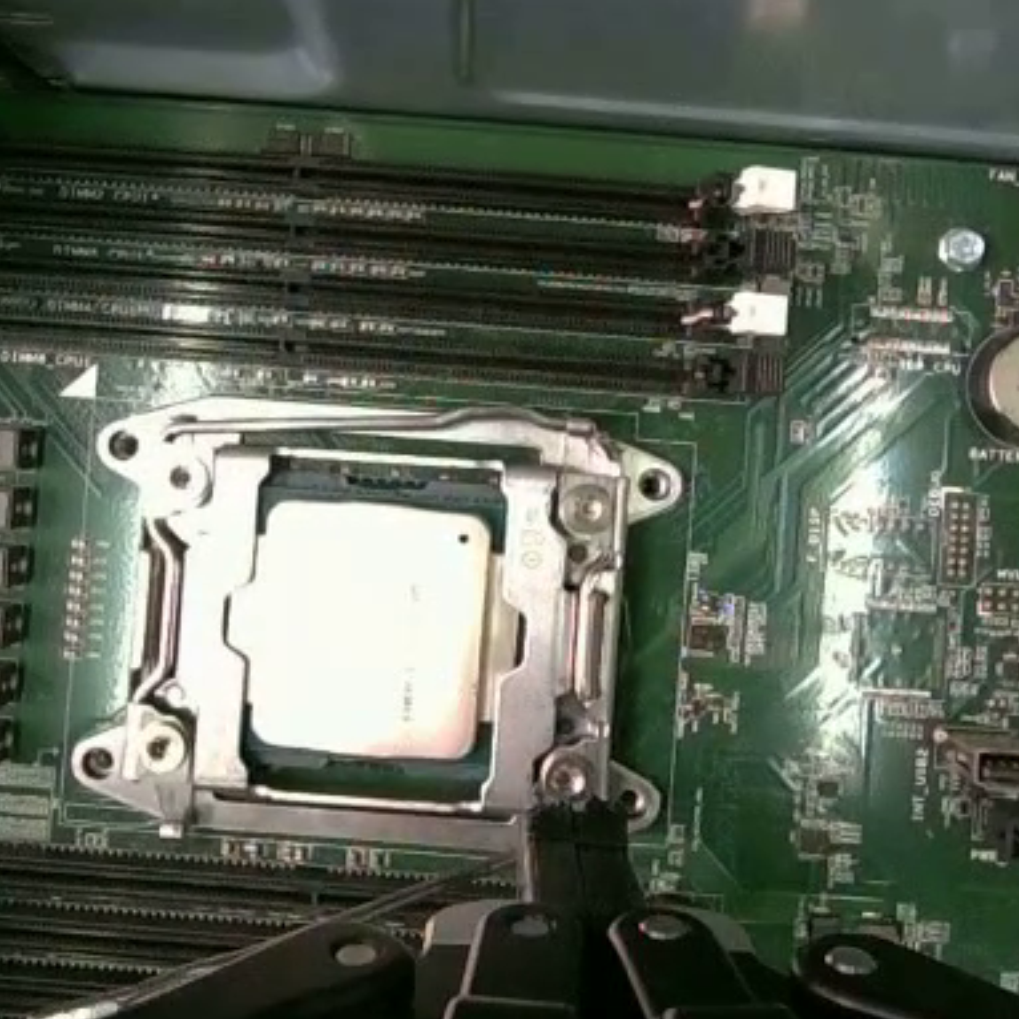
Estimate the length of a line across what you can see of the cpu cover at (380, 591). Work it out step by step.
Real span ≈ 7.6 cm
Endpoints: (365, 846), (392, 411)
Apparent span = √((392 − 365)² + (846 − 411)²) = 436 px
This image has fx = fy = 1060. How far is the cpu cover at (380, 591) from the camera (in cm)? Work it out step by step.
Depth = focal length × real span ÷ apparent span = 1060 × 7.6 ÷ 436 = 18.5 cm
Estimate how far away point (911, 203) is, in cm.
18.9
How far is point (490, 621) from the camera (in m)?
0.179
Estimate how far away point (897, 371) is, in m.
0.188
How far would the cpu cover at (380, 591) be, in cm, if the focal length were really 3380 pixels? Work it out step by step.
Depth = focal length × real span ÷ apparent span = 3380 × 7.6 ÷ 436 = 58.9 cm
